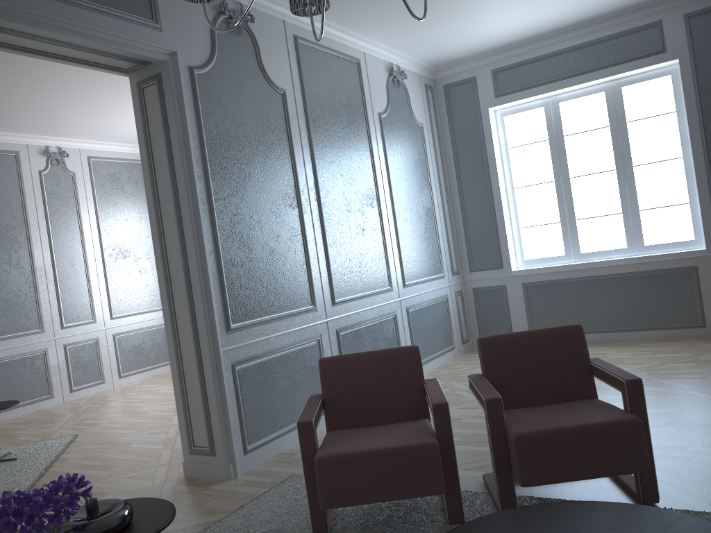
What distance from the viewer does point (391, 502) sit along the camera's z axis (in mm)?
2565

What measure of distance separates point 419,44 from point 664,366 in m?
3.15

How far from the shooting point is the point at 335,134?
14.5ft

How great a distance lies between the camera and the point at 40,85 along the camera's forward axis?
4.87 metres

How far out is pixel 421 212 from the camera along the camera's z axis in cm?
544

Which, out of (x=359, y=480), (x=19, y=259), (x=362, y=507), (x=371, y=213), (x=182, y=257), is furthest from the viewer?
(x=19, y=259)

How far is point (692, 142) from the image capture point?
16.2 feet

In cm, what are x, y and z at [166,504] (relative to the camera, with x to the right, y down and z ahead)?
(-56, 74, 184)

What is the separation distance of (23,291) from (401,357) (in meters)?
4.85

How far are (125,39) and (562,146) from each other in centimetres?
401

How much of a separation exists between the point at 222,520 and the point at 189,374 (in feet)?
2.89

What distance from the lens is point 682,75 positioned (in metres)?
4.93

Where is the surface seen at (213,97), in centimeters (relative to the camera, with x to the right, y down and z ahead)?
(-79, -88, 341)

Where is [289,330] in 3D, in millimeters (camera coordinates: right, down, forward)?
(-395, 452, 3708)

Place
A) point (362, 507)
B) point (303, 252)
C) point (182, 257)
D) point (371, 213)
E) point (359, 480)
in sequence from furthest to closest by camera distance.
1. point (371, 213)
2. point (303, 252)
3. point (182, 257)
4. point (362, 507)
5. point (359, 480)

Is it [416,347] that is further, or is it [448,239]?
[448,239]

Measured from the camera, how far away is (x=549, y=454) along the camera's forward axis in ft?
6.93

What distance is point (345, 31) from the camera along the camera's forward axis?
4.61m

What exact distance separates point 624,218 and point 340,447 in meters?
4.09

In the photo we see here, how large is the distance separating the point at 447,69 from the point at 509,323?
98.8 inches

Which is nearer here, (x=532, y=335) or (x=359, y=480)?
(x=359, y=480)

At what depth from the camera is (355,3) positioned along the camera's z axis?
13.6ft
